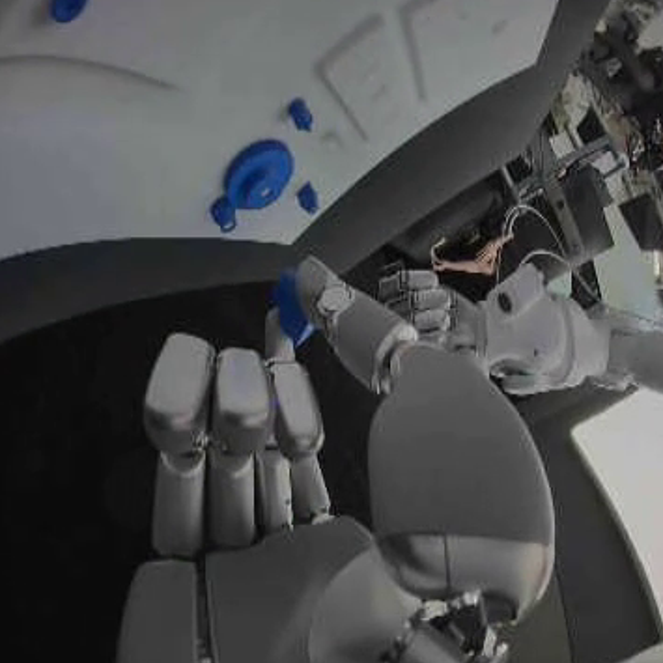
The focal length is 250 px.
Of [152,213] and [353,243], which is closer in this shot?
[152,213]

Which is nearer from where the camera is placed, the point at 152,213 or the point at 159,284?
the point at 152,213

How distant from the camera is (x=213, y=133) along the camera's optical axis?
0.468 ft

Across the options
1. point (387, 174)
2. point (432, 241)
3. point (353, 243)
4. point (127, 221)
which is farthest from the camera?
point (432, 241)

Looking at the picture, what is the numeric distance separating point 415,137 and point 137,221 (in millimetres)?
308

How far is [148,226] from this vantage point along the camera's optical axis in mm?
170

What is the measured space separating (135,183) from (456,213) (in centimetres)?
192.5

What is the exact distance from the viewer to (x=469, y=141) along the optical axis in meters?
0.35

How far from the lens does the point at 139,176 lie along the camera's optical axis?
128 mm

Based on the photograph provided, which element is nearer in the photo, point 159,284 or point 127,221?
point 127,221

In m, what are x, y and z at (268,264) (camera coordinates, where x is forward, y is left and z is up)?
(0.418, 0.106, 0.093)

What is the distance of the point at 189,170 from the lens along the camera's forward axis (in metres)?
0.16

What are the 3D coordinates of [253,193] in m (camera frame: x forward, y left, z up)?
(0.189, 0.062, 0.090)

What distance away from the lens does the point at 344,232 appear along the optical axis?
498 millimetres

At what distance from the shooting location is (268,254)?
0.39 m

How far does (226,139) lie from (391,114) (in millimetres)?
153

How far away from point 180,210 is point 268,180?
7.5cm

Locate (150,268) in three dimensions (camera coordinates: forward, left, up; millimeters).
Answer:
(218, 183, 57)

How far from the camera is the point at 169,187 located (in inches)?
6.09

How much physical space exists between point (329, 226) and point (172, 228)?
0.28m

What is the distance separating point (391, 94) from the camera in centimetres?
18.4

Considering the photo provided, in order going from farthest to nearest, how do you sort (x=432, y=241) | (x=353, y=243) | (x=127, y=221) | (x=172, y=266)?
(x=432, y=241) > (x=353, y=243) > (x=172, y=266) > (x=127, y=221)

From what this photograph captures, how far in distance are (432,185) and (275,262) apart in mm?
348
